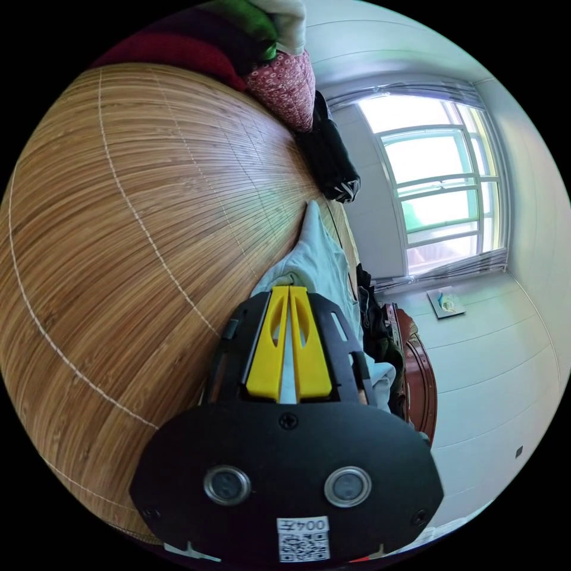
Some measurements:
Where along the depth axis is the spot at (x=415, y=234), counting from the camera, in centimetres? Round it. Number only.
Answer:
180
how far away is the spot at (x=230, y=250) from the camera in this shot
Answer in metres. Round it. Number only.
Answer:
0.13
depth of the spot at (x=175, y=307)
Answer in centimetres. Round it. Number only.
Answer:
8
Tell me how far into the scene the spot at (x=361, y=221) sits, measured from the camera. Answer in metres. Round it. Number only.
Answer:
1.88
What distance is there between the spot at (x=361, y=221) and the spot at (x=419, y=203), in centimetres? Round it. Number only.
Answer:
85
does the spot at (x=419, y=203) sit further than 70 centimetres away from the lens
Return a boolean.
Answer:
True
